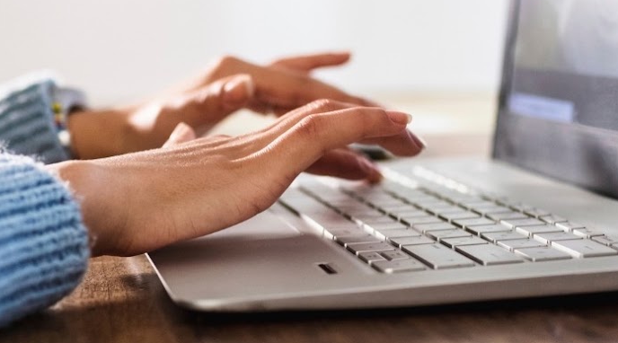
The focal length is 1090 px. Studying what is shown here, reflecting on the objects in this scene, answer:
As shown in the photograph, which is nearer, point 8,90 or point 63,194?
point 63,194

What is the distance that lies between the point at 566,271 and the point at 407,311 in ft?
0.24

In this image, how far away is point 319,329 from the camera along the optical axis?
45cm

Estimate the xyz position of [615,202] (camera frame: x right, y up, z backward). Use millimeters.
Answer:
(189, -19, -683)

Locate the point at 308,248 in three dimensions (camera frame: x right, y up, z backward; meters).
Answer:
(0.00, -0.04, -0.55)

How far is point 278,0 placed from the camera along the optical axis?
2.48m

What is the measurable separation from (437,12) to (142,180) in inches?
80.5

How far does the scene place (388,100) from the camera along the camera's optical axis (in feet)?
8.21

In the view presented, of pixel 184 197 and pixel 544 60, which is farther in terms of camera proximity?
pixel 544 60

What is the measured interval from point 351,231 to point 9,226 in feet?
0.65

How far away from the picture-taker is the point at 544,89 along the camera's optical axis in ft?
2.66

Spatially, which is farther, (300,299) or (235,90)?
(235,90)

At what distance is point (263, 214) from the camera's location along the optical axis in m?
0.65

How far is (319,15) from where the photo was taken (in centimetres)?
248

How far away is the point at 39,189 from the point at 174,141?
0.58 ft

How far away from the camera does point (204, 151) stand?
0.58m

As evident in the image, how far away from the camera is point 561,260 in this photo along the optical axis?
0.50 meters

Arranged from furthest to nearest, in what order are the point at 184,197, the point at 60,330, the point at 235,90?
the point at 235,90 → the point at 184,197 → the point at 60,330

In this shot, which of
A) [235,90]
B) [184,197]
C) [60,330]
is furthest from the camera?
[235,90]

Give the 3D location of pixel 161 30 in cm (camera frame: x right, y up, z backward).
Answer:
(-33, 32, -244)

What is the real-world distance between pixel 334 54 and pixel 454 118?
1.13 metres

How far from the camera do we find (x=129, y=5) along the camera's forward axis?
7.99 feet

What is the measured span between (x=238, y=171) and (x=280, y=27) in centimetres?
196
